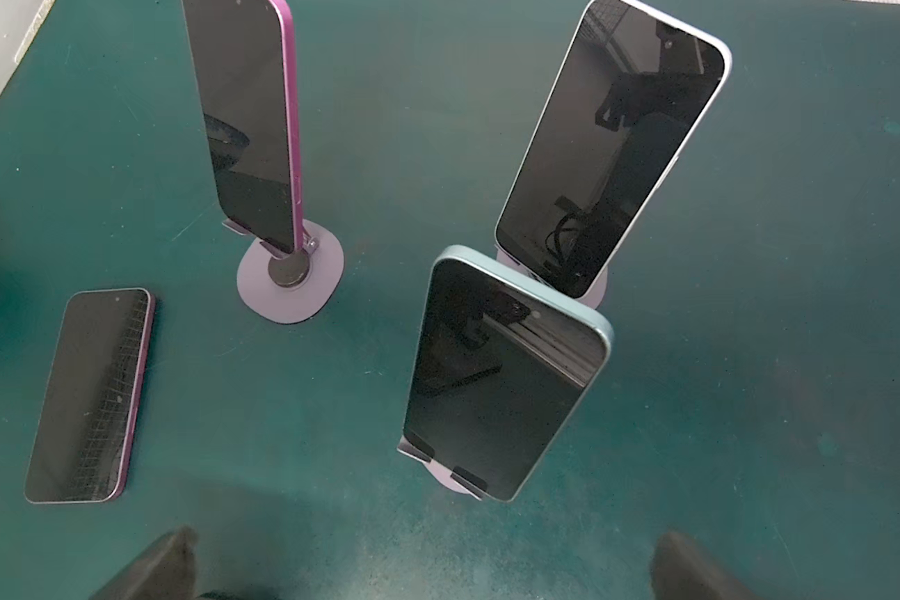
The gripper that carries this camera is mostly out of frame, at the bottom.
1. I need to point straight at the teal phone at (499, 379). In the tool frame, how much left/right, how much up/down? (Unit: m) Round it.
Go 0.03 metres right and 0.03 metres down.
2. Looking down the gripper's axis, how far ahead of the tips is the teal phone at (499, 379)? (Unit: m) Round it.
0.10 metres or so.
